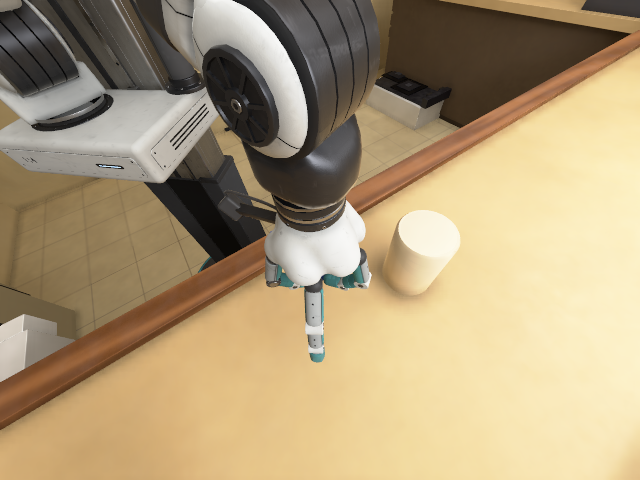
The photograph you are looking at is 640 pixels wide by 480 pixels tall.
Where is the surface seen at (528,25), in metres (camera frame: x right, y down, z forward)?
(1.430, -1.471, 1.579)

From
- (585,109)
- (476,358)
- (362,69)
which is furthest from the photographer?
(585,109)

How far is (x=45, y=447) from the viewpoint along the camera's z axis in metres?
0.35

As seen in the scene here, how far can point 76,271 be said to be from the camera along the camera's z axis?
1645 millimetres

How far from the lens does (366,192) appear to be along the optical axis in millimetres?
579

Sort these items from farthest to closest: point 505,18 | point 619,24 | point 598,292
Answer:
1. point 505,18
2. point 619,24
3. point 598,292

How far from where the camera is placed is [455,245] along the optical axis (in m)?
0.33

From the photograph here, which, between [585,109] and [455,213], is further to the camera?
[585,109]

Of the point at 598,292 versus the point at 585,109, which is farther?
the point at 585,109

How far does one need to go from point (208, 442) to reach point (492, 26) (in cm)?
277.5

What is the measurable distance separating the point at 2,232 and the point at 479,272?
121.39 inches

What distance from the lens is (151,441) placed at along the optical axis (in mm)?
344

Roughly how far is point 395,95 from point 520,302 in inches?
99.25

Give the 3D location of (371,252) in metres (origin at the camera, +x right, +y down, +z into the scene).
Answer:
(0.112, 0.027, 0.503)

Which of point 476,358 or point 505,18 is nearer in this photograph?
point 476,358

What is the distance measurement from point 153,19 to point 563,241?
2.335 feet

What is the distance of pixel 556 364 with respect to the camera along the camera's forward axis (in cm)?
36.5

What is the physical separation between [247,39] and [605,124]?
1128mm

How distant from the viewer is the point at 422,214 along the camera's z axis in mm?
369

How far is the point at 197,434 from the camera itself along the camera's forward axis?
0.34 meters

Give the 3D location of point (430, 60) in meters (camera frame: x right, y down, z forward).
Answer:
(1.063, -1.727, 2.216)

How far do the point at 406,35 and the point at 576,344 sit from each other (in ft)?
9.66

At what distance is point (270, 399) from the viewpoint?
0.36 metres
